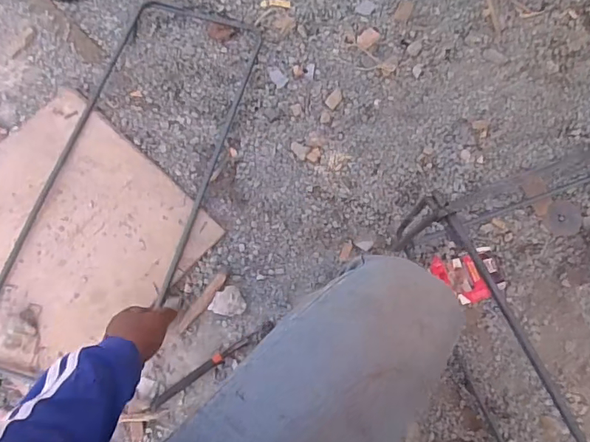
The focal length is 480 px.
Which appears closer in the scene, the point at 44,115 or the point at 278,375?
the point at 278,375

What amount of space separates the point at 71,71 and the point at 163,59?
0.567ft

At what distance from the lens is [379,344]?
0.428 meters

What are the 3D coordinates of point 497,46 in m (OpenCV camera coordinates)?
(0.389, -0.335, 0.907)

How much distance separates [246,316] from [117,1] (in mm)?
680

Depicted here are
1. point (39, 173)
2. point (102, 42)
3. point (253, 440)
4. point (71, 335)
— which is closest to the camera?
point (253, 440)

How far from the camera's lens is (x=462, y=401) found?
758 millimetres

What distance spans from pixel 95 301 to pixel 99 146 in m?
0.276

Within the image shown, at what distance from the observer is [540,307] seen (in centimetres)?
79.9

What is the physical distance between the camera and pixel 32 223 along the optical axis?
842 mm

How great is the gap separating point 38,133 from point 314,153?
0.499m

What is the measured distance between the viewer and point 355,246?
828 millimetres

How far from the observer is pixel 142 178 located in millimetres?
862

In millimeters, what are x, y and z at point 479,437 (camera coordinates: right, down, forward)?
(287, 338, 739)

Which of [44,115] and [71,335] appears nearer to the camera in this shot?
[71,335]

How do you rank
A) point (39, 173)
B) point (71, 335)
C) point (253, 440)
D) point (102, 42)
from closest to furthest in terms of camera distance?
point (253, 440)
point (71, 335)
point (39, 173)
point (102, 42)

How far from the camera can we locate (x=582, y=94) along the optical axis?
878 millimetres

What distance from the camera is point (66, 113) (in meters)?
0.897

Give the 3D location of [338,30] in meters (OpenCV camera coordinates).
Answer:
(0.085, -0.370, 0.935)

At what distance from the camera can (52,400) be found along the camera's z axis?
1.400ft

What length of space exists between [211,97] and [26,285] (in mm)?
449

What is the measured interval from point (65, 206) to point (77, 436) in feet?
1.753

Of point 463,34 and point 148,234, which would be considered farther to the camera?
point 463,34
